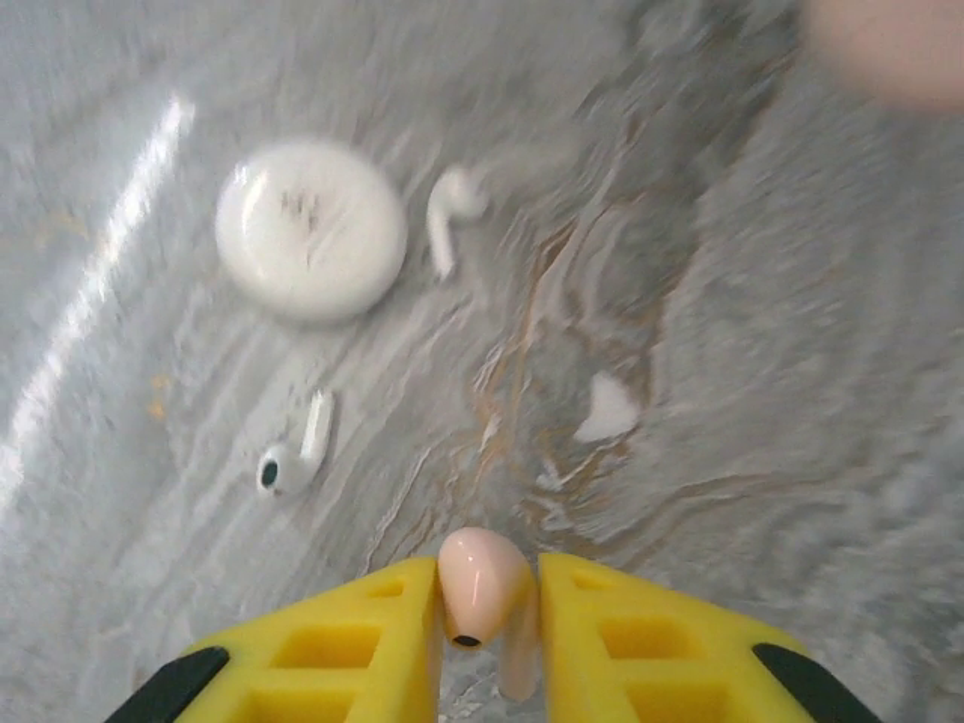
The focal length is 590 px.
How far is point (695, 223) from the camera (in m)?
0.194
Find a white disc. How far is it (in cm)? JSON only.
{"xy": [309, 226], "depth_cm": 14.9}
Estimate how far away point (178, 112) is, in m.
0.167
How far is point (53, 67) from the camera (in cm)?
16.2
